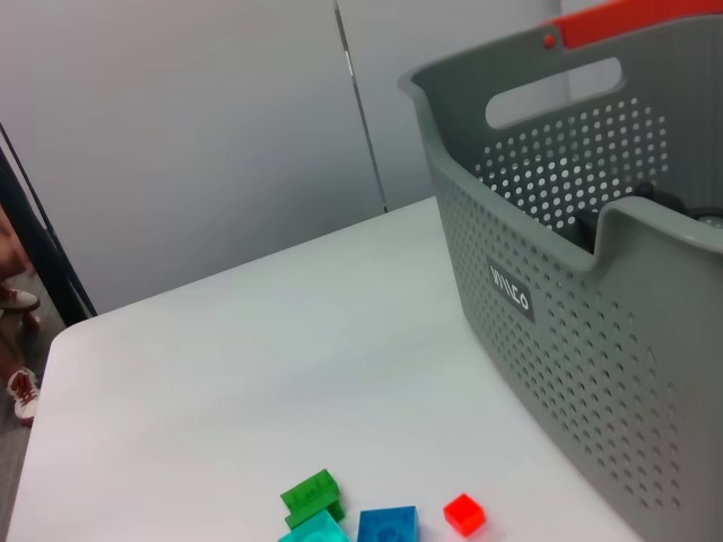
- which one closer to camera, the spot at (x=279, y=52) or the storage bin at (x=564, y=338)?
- The storage bin at (x=564, y=338).
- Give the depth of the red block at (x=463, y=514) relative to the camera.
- 369 mm.
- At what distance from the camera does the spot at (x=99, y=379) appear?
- 604 mm.
